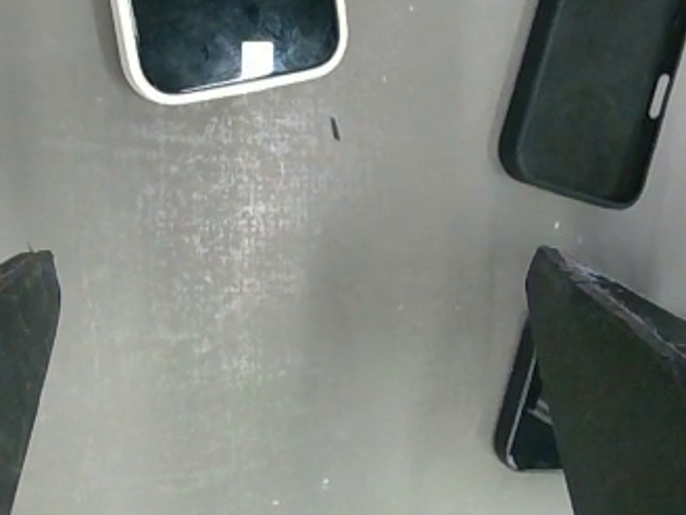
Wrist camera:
greater camera distance (the spot at pixel (71, 370), the spot at pixel (443, 109)) ... spot at pixel (443, 109)
greater camera distance (the spot at pixel (119, 232), the spot at pixel (501, 67)) ... spot at pixel (501, 67)
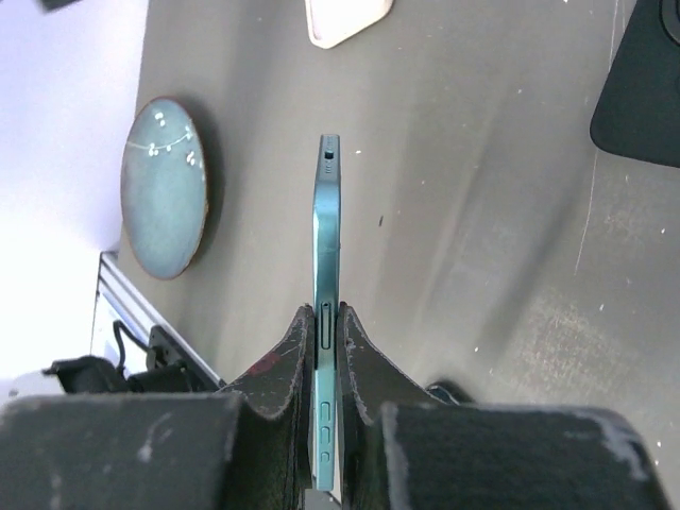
greater camera distance (the spot at pixel (629, 345), the spot at pixel (0, 210)) ... spot at pixel (0, 210)
greater camera distance (the spot at pixel (360, 304), the spot at pixel (429, 85)) ... spot at pixel (360, 304)
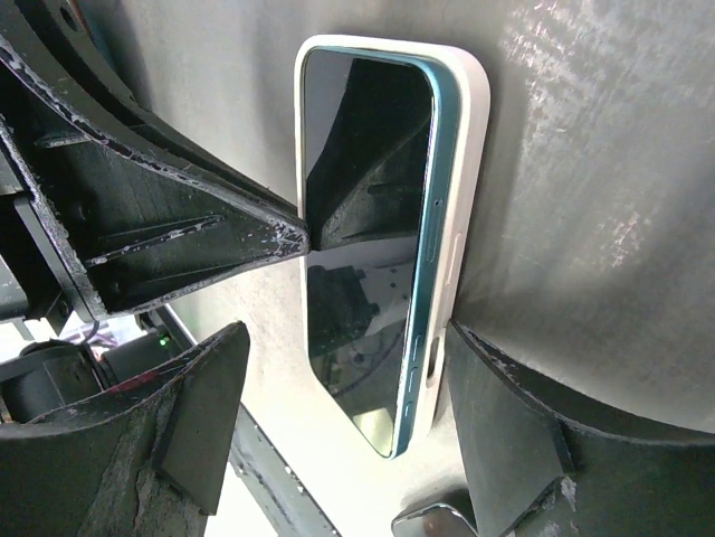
greater camera distance (the spot at pixel (152, 394), the spot at pixel (432, 482)) ... spot at pixel (432, 482)
greater camera distance (the spot at pixel (260, 241), the spot at pixel (542, 339)) ... spot at pixel (260, 241)
